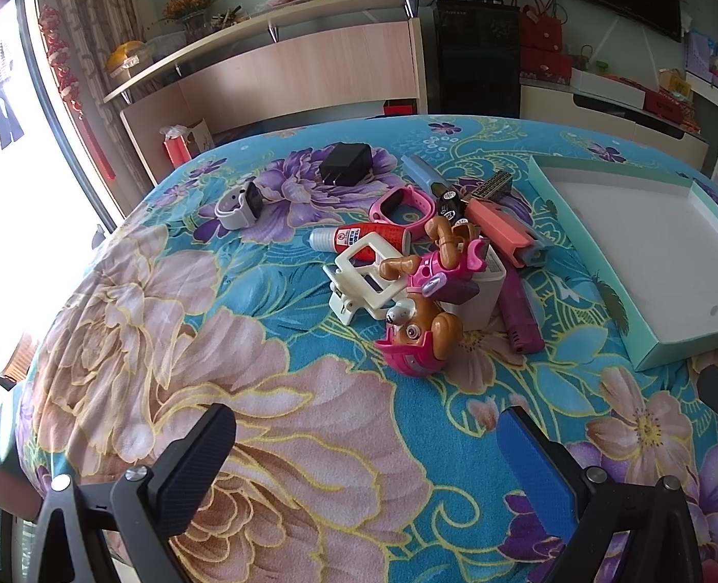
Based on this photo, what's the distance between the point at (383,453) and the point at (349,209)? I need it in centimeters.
approx 21.2 centimeters
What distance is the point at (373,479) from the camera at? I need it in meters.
I'd say 0.128 meters.
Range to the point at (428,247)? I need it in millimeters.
That's 232 millimeters.
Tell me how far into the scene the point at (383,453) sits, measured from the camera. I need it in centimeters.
About 13.6 centimeters.
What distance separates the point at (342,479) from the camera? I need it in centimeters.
Maybe 13.0 centimeters.
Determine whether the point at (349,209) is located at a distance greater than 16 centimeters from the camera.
yes
